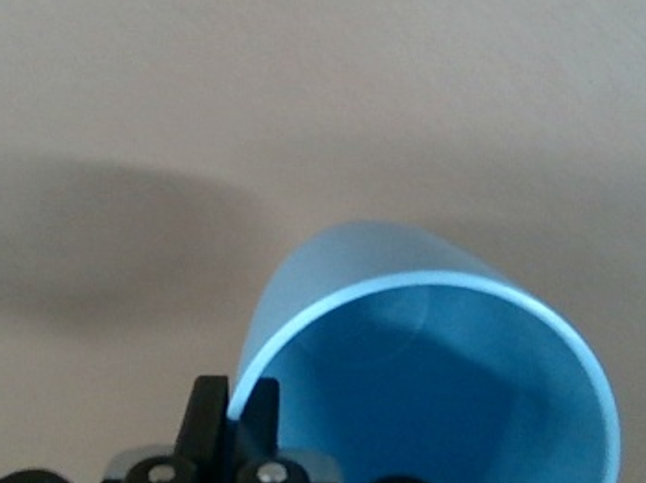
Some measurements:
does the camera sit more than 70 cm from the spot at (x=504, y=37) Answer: no
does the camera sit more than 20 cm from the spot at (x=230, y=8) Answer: yes
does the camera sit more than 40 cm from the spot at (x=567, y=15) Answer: no
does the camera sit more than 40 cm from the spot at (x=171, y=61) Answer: no
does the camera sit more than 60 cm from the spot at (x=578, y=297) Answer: no
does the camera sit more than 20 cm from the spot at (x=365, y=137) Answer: yes
